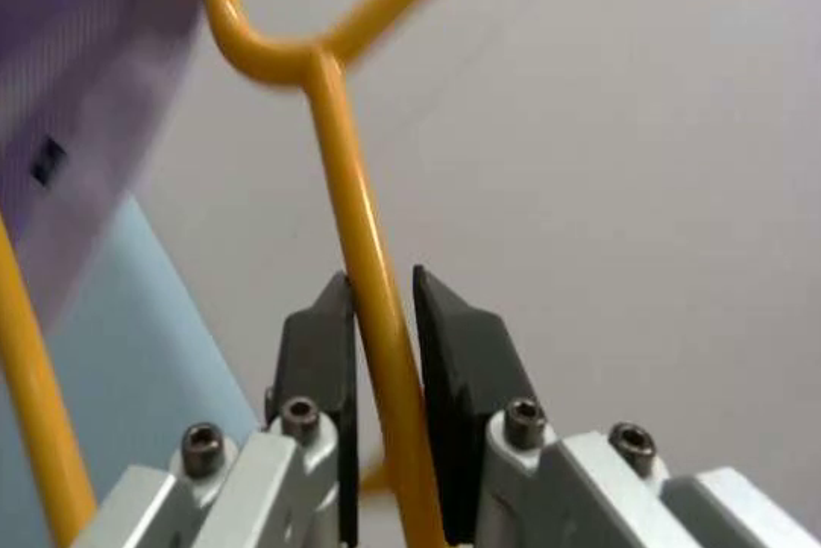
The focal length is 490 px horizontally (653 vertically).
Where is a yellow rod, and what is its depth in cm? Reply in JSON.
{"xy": [384, 318], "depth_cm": 12.3}
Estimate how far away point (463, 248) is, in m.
0.707
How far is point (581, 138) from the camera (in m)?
0.718
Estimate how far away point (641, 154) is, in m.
0.708
